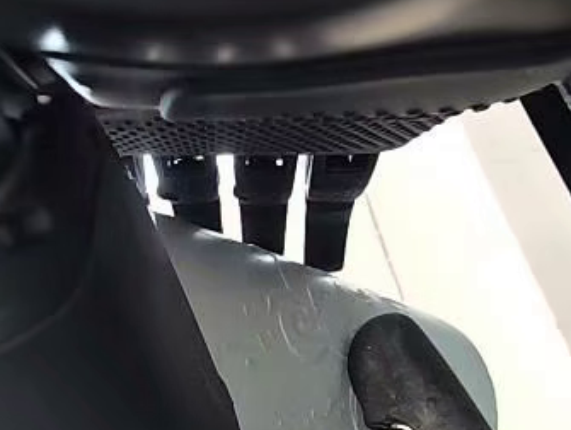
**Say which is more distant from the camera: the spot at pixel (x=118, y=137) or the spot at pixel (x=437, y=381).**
the spot at pixel (x=437, y=381)

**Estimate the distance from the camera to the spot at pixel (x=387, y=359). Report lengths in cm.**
approx. 11.3 centimetres

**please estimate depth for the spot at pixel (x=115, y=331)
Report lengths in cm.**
approx. 5.8 centimetres

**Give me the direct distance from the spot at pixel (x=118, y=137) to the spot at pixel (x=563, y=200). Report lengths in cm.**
approx. 31.6 centimetres

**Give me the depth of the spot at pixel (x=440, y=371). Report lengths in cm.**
approx. 11.4 centimetres

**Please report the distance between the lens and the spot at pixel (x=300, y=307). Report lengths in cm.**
approx. 11.9 centimetres

